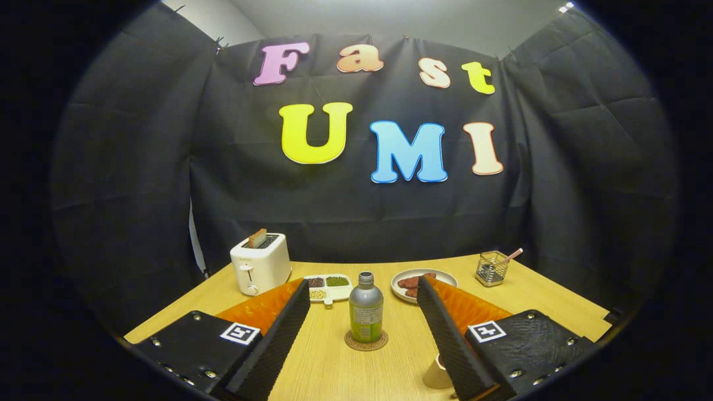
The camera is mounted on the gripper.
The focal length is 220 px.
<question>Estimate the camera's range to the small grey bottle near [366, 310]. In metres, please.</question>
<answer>0.309 metres.</answer>
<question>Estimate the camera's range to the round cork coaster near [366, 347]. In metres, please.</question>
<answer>0.323 metres.</answer>
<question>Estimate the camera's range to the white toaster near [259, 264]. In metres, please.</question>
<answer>0.486 metres.</answer>
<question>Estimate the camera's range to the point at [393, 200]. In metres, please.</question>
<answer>0.861 metres.</answer>
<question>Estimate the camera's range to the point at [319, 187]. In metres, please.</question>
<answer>0.834 metres.</answer>
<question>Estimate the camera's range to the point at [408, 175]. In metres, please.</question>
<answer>0.861 metres.</answer>
